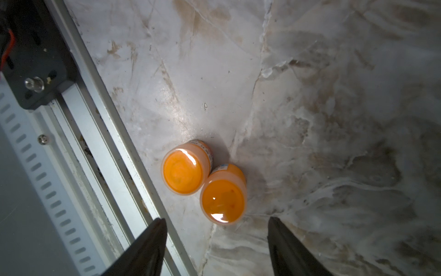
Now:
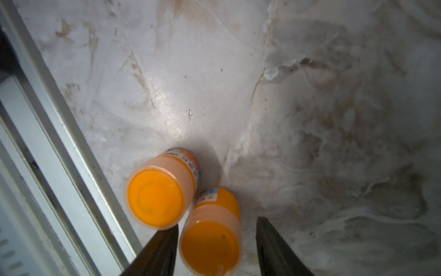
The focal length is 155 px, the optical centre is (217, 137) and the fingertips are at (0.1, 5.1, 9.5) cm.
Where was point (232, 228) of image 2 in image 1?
[239, 186]
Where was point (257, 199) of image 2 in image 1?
[259, 172]
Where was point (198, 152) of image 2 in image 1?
[212, 136]
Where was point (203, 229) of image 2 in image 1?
[217, 185]
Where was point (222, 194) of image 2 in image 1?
[231, 166]
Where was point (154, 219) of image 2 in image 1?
[181, 187]
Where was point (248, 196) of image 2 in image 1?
[252, 170]
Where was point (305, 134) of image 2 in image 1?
[296, 119]
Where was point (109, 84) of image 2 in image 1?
[145, 86]
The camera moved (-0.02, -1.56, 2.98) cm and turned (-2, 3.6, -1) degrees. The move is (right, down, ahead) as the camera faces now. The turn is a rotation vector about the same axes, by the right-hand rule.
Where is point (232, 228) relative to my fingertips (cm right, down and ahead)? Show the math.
In image 1: (239, 186)
Lens distortion: small
Corrected for the turn = (239, 186) rotated by (2, -3.6, 1) degrees = (228, 180)
Shift in y = 180 - 228 = -48 px
Pixels from centre = 180 - 137 = 43 px
Depth = (focal length * move down - pixels from centre * move ahead) / shift = (155 * (-1.56) - 43 * 2.98) / (-48) = (-241.8 - 128.14) / (-48) = -369.94 / (-48) = 7.7 cm
Right of the camera ≈ 0.7 cm
Down from the camera ≈ 4.2 cm
Offset = (right, down, depth) - fingertips = (0.7, 4.2, 7.7) - (0.1, 5.1, 9.5) = (0.6, -0.9, -1.8) cm
Between the fingers? maybe
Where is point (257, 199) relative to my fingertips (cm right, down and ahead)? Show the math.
In image 1: (259, 172)
Lens distortion: small
Corrected for the turn = (259, 172) rotated by (2, -3.6, 1) degrees = (248, 167)
Shift in y = 167 - 199 = -32 px
Pixels from centre = 167 - 137 = 30 px
Depth = (focal length * move down - pixels from centre * move ahead) / shift = (155 * (-1.56) - 30 * 2.98) / (-32) = (-241.8 - 89.4) / (-32) = -331.2 / (-32) = 10.3 cm
Right of the camera ≈ 2.7 cm
Down from the camera ≈ 3.9 cm
Offset = (right, down, depth) - fingertips = (2.7, 3.9, 10.3) - (0.1, 5.1, 9.5) = (2.6, -1.2, 0.8) cm
Between the fingers? maybe
